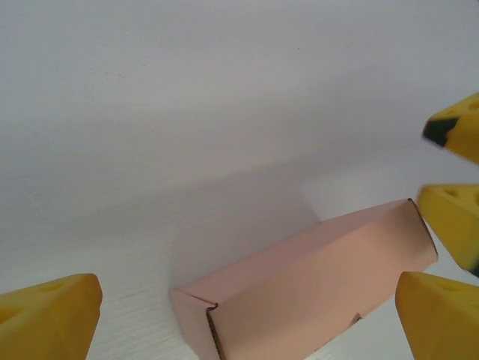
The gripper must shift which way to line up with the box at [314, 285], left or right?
Right
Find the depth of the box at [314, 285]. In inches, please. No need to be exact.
~6 inches
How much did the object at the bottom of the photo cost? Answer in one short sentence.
I can't tell its price from a photo.
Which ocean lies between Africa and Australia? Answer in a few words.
The Indian Ocean
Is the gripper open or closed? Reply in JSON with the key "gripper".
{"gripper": "open"}
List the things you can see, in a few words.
A pinkish open box, yellow gripper parts, a white surface
